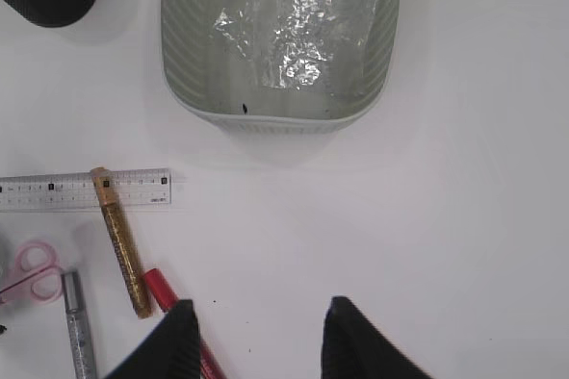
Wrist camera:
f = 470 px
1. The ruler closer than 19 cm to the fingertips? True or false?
false
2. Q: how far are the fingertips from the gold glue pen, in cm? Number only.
29.2
